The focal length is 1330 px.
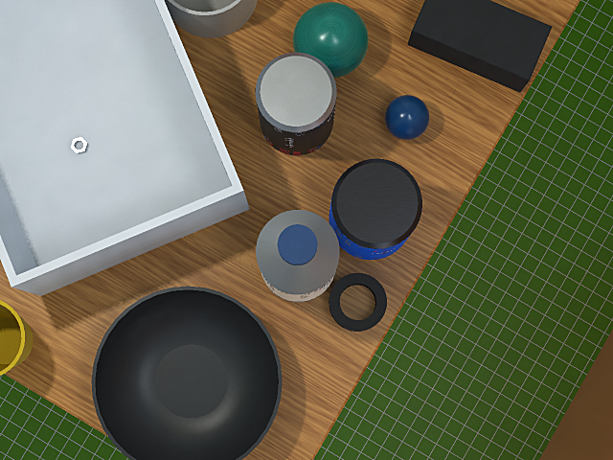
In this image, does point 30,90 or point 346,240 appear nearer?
point 346,240

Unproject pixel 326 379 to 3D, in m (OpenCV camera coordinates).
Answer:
(0.017, 0.131, 1.166)

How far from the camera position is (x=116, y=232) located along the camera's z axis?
1.177m

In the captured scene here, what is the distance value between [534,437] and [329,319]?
101.4cm

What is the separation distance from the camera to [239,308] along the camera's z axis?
1.130 metres

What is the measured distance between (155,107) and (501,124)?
31.1cm

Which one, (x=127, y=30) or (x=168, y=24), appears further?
(x=127, y=30)

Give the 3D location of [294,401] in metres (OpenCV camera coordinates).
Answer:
(-0.011, 0.150, 1.164)

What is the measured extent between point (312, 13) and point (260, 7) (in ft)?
0.254

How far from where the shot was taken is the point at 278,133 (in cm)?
109.6

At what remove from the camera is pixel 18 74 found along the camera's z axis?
119.3cm

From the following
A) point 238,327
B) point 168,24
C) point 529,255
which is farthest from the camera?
point 529,255

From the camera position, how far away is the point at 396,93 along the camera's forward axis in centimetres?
119.5

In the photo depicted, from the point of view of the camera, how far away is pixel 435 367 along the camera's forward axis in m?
2.107

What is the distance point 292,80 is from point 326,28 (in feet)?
0.279

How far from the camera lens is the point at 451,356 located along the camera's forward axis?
2.109m

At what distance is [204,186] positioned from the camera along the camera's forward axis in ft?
3.878
